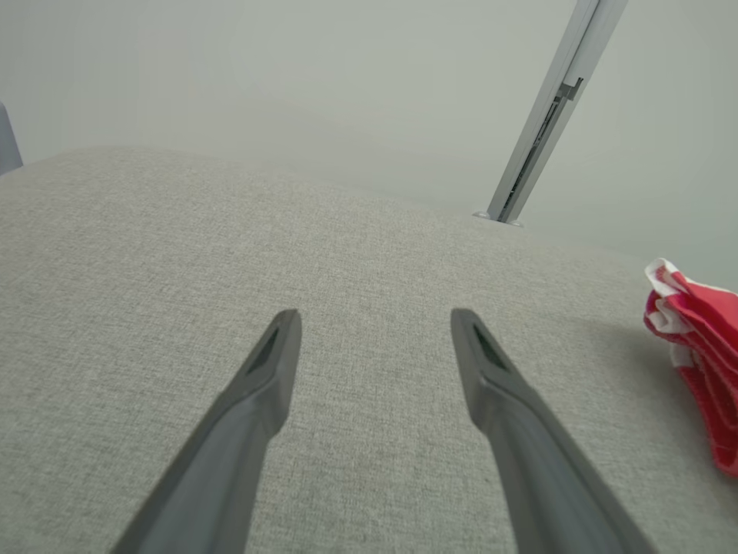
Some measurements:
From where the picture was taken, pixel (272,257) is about 26.3 centimeters away.
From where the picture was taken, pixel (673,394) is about 22.5 centimeters away.
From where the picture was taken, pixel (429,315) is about 24.2 centimeters away.
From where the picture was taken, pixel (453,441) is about 17.2 centimeters away.
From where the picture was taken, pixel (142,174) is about 34.2 centimeters away.
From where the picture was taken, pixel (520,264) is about 33.1 centimeters away.
